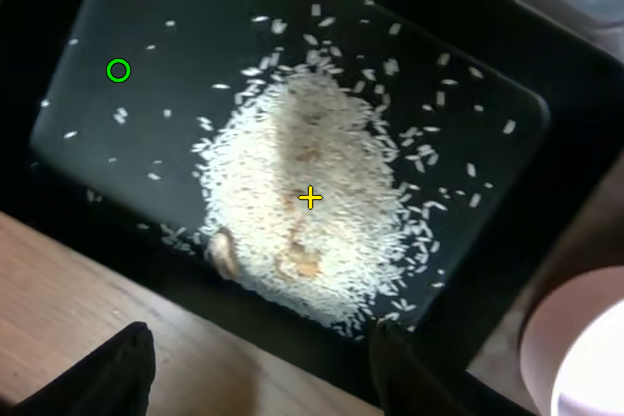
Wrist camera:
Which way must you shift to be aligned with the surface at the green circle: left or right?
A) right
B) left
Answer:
B
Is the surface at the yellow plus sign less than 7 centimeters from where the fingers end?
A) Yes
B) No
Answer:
B
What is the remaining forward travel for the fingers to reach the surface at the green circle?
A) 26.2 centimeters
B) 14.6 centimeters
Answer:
B
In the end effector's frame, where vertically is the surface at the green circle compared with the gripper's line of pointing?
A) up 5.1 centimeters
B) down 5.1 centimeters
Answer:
A
